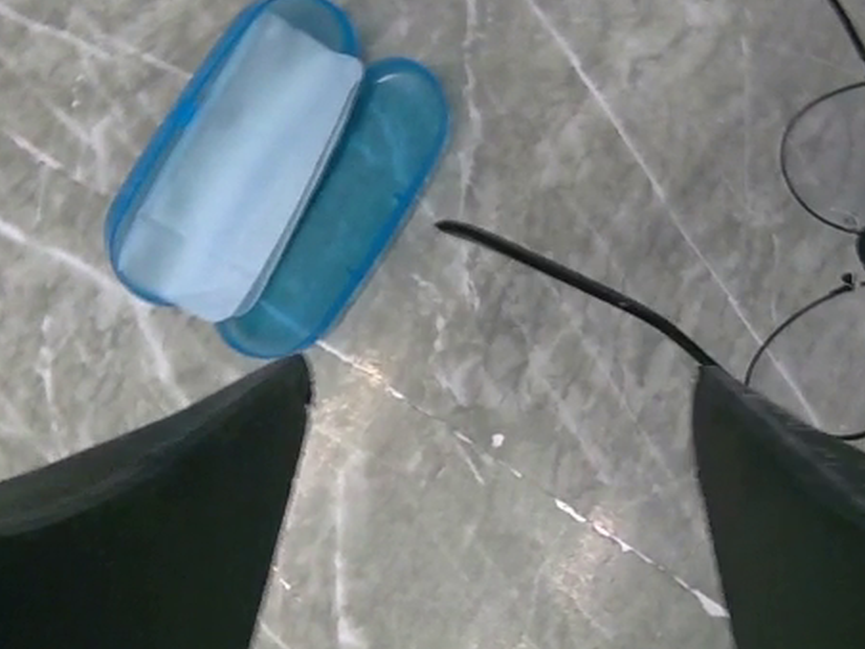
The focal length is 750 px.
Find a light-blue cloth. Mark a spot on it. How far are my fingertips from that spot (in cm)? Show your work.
Where the fingertips would meet: at (497, 381), depth ~ 14.9 cm
Light-blue cloth: at (217, 215), depth ~ 35.6 cm
Forward = object depth - fingertip depth = 35.6 - 14.9 = 20.7 cm
Right of the fingertips ~ -14.2 cm
Down from the fingertips ~ -5.4 cm
Straight-line distance = sqrt(forward**2 + right**2 + down**2) = sqrt(20.7**2 + (-14.2)**2 + (-5.4)**2) = 25.7 cm
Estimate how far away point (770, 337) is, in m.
0.389
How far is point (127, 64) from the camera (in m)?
0.374
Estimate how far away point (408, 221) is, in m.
0.380
